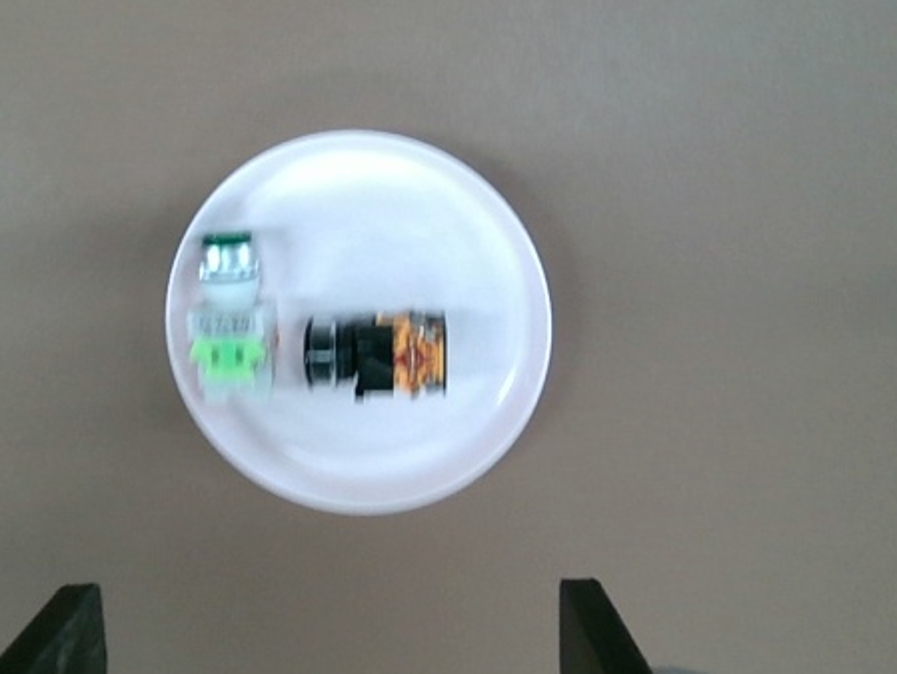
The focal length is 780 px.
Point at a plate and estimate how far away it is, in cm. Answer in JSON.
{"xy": [366, 221], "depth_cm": 37.2}
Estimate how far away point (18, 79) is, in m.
0.377
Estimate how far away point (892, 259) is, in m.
0.356
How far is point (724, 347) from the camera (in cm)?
37.3
